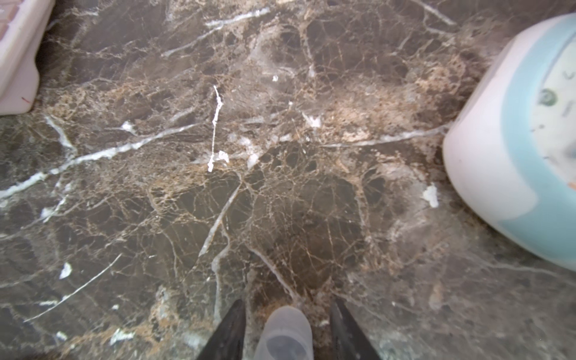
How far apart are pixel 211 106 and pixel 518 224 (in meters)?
0.166

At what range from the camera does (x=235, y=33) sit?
142 millimetres

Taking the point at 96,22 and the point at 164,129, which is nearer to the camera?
the point at 164,129

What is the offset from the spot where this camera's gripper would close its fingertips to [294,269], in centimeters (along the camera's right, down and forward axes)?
(0.5, -0.5, 1.6)

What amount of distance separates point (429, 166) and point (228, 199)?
0.117 metres

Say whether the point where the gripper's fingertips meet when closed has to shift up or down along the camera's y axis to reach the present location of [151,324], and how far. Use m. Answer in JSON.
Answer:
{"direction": "down", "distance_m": 0.024}

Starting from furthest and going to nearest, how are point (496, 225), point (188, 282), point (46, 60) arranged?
1. point (46, 60)
2. point (188, 282)
3. point (496, 225)

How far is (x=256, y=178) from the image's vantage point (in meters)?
0.121

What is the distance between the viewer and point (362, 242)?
0.360 ft

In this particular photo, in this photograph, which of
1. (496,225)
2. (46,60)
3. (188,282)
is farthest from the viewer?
(46,60)

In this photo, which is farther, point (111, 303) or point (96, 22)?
point (96, 22)

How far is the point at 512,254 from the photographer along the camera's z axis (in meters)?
0.103

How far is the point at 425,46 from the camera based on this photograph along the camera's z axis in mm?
128

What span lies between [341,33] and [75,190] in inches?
7.86

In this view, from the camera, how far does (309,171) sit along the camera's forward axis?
0.392ft

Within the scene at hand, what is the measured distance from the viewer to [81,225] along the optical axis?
0.413 ft

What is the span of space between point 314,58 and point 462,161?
10.0 cm

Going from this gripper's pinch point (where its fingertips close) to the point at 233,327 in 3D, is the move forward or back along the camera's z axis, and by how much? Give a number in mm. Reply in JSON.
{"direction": "back", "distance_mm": 20}

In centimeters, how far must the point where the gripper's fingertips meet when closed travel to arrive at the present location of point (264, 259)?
2.3

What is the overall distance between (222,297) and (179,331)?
28 millimetres

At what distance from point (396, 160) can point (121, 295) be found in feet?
0.570

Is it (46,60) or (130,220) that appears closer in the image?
(130,220)

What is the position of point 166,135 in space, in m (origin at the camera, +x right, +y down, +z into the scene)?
(-0.078, -0.028, 0.132)

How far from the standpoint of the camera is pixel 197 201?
0.401 feet

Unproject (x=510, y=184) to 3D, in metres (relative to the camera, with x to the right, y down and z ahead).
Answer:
(0.090, 0.002, 0.081)

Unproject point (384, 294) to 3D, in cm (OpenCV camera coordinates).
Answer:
(5.1, 5.5, 10.4)

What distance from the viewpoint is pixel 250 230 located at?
0.116m
